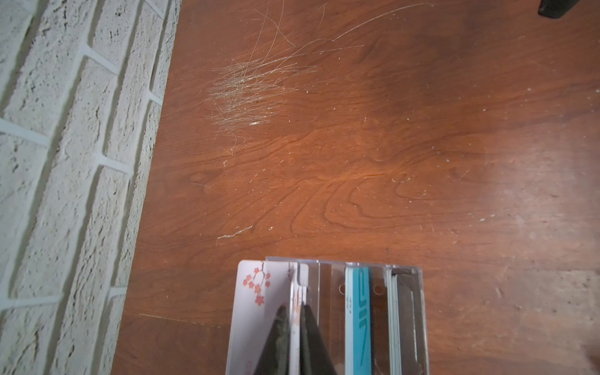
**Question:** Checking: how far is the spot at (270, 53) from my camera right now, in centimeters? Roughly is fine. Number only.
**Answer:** 32

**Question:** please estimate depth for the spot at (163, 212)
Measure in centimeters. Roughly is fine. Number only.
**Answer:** 32

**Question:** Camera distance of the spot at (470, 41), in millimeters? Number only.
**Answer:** 214

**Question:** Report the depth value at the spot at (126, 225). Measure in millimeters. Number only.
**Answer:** 323

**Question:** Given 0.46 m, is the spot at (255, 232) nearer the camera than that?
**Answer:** Yes.

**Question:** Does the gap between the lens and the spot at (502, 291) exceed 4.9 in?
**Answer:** Yes.

